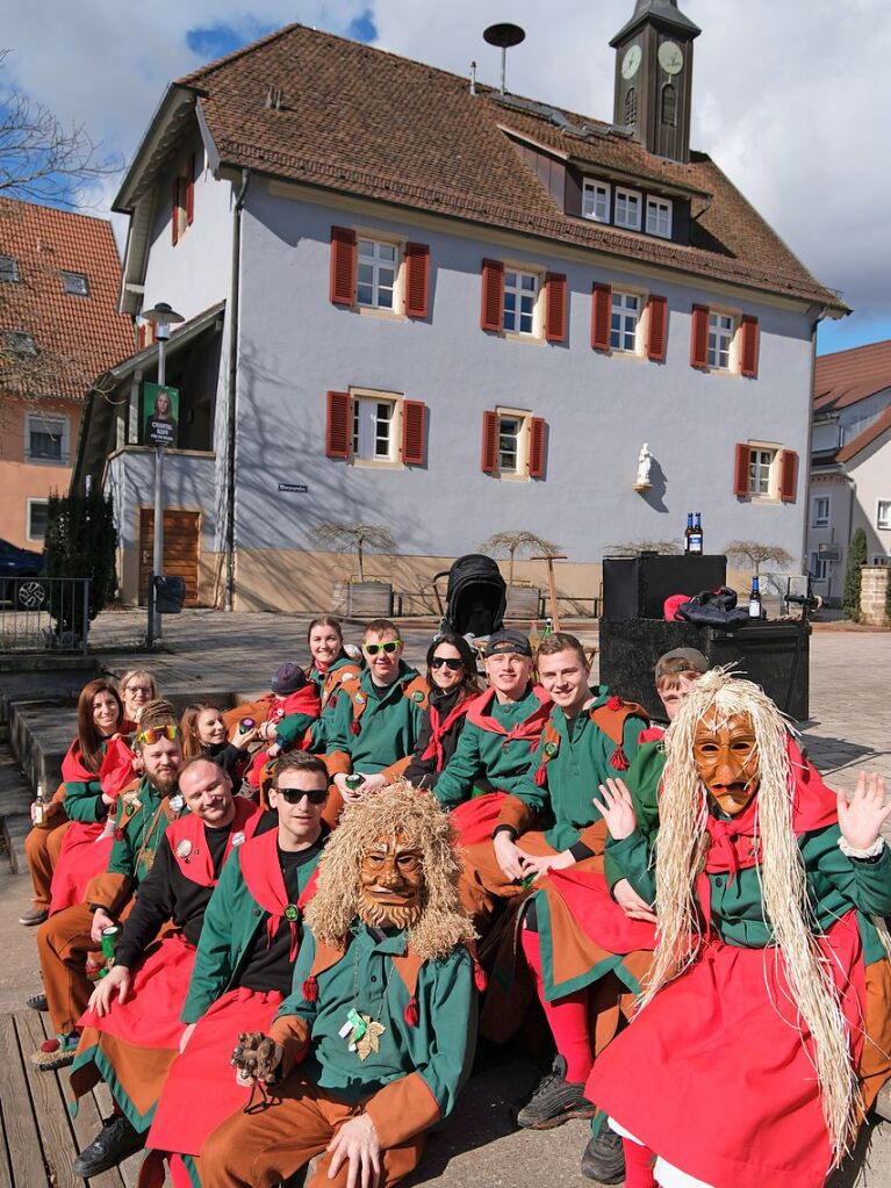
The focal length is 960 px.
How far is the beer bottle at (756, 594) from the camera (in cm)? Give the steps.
Endpoints: (755, 575), (755, 619)
Actual span ≈ 28.2 cm
Span in the image = 619 - 575 = 44 px
Depth = focal length × actual span / span in the image = 960 × 28.2 / 44 = 615.3 cm
